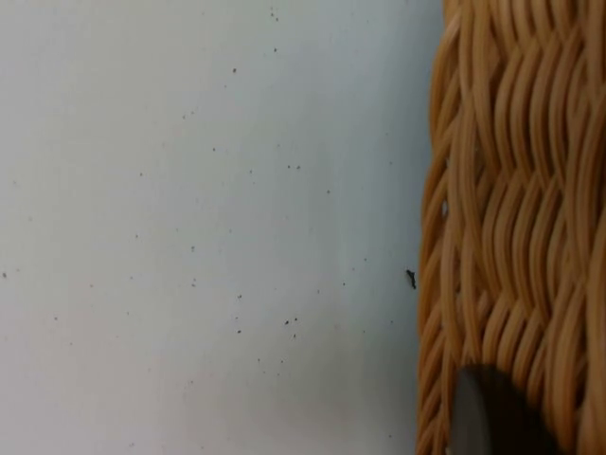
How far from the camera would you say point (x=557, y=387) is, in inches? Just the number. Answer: 3.7
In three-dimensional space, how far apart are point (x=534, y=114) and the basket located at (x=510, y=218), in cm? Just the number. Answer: 1.9
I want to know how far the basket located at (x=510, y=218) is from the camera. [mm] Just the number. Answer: 109
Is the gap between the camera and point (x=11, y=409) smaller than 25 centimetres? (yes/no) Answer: Yes
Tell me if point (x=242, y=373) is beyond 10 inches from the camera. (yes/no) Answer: No
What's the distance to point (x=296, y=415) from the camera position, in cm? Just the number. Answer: 21.5
